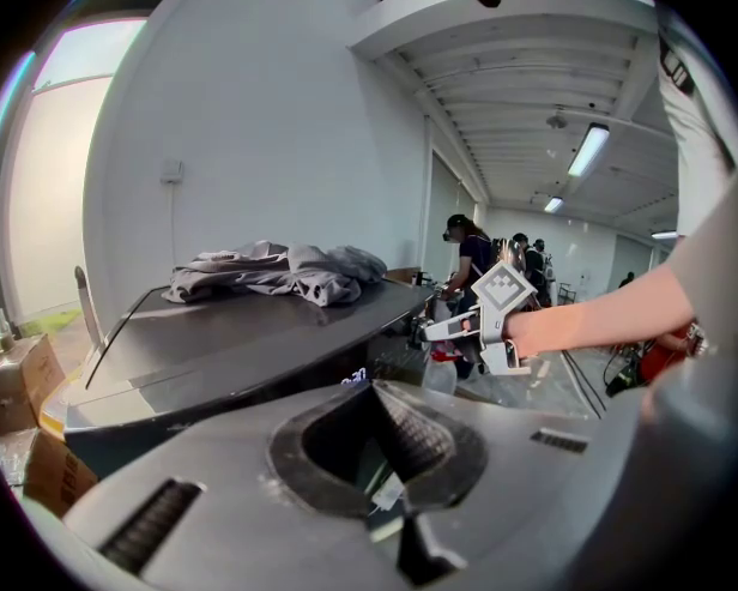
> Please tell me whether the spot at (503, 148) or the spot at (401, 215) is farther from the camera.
spot at (503, 148)
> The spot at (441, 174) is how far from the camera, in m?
2.21
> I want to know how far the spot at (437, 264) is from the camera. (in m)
2.70
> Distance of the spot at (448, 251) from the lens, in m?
2.99
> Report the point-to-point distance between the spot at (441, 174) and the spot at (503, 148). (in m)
1.10
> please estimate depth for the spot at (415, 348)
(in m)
0.33
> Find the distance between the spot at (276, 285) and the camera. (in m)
0.33
